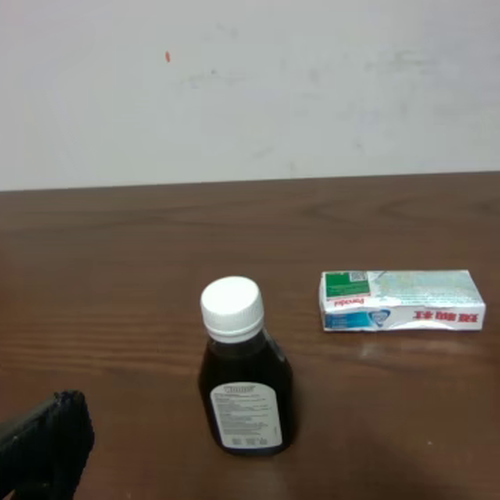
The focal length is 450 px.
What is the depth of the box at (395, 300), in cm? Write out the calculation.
Real size ≈ 11.9 cm
Edges: (320, 300), (482, 300)
Apparent size = 482 − 320 = 162 px
Distance from the camera = focal length × real size / apparent size = 450 × 11.9 / 162 = 33.1 cm
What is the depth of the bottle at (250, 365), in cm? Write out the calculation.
Real size ≈ 4.7 cm
Edges: (200, 369), (287, 363)
Apparent size = √((287 − 200)² + (369 − 363)²) = 87 px
Distance from the camera = focal length × real size / apparent size = 450 × 4.7 / 87 = 24.3 cm
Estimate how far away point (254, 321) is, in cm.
22.5
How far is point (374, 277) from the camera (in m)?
0.36
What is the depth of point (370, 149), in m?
0.58
